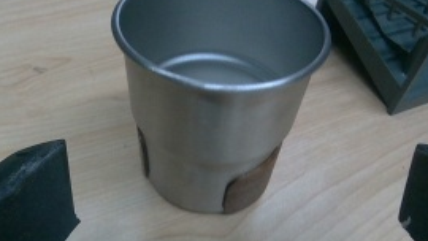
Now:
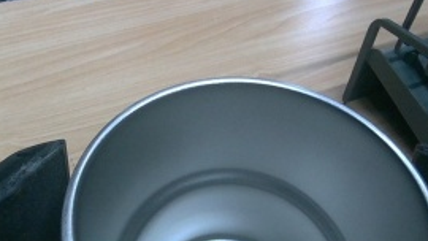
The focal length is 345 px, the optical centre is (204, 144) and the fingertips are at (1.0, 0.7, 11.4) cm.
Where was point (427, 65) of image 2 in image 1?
[368, 0]
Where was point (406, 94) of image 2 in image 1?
[353, 23]
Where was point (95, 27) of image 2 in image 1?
out of view
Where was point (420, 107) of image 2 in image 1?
[363, 33]
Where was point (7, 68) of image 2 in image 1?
[30, 3]
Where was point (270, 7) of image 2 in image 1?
out of view
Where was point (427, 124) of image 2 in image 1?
[367, 46]
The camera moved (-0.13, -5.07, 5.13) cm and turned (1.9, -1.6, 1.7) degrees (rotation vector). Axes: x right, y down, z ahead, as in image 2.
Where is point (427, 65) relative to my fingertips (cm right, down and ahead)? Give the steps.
Same point in image 1: (368, 0)
Lens distortion: small
With the camera's turn undone = (368, 0) rotated by (-1.9, 1.6, -1.7) degrees = (373, 6)
Shift in y = 6 - 65 = -59 px
Pixels from centre = 6 - 144 = -138 px
Depth = (focal length × move down - pixels from centre × move ahead) / shift = (345 × (-5.07) - (-138) × 5.13) / (-59) = (-1749.15 - (-707.94)) / (-59) = -1041.21 / (-59) = 17.6 cm
Right of the camera = (x - centre x) × depth / focal length = (427 - 204) × 17.6 / 345 = 11.4 cm
Down from the camera = (y - centre y) × depth / focal length = (65 - 144) × 17.6 / 345 = -4.0 cm
From the fingertips = (right, down, depth) - fingertips = (11.4, -4.0, 17.6) - (1.0, 0.7, 11.4) = (10.4, -4.7, 6.2) cm
Would closing now pinch that exact spot? no
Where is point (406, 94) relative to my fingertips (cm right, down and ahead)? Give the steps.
Same point in image 1: (353, 23)
Lens distortion: small
With the camera's turn undone = (353, 23) rotated by (-1.9, 1.6, -1.7) degrees = (359, 30)
Shift in y = 30 - 94 = -64 px
Pixels from centre = 30 - 144 = -114 px
Depth = (focal length × move down - pixels from centre × move ahead) / shift = (345 × (-5.07) - (-114) × 5.13) / (-64) = (-1749.15 - (-584.82)) / (-64) = -1164.33 / (-64) = 18.2 cm
Right of the camera = (x - centre x) × depth / focal length = (406 - 204) × 18.2 / 345 = 10.7 cm
Down from the camera = (y - centre y) × depth / focal length = (94 - 144) × 18.2 / 345 = -2.6 cm
From the fingertips = (right, down, depth) - fingertips = (10.7, -2.6, 18.2) - (1.0, 0.7, 11.4) = (9.7, -3.3, 6.8) cm
Would closing now pinch that exact spot? no
